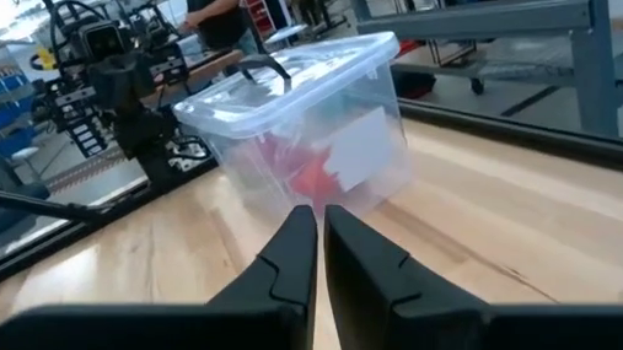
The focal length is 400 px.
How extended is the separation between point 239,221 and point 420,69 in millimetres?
1610

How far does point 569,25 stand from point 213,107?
108.6 centimetres

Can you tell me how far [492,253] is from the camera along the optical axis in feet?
1.00

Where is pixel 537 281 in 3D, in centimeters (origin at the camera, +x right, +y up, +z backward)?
(14.5, -6.9, -26.7)

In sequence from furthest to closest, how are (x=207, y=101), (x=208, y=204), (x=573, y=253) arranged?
(x=208, y=204) > (x=207, y=101) > (x=573, y=253)

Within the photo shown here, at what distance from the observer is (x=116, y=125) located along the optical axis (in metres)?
0.63

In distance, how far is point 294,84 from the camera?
14.52 inches

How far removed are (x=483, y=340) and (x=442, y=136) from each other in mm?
491

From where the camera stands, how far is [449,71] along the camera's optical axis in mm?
1728

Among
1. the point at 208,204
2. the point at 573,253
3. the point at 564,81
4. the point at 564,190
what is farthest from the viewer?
the point at 564,81

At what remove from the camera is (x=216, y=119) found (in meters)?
0.35

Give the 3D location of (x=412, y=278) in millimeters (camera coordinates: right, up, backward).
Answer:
(17, -17, -68)

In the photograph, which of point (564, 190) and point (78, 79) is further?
point (78, 79)

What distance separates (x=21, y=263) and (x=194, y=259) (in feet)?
1.31

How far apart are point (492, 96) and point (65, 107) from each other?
7.289ft

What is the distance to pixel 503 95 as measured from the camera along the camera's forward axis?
2217 millimetres

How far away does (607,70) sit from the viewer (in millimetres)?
1129

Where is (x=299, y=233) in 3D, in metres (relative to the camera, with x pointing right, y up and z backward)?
(-0.003, -0.013, -0.086)

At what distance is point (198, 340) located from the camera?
0.03 m

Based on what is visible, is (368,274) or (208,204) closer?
(368,274)

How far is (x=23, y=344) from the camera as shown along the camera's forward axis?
3.2 centimetres

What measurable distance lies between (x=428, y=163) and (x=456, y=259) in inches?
6.70

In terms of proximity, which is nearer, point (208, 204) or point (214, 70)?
point (208, 204)
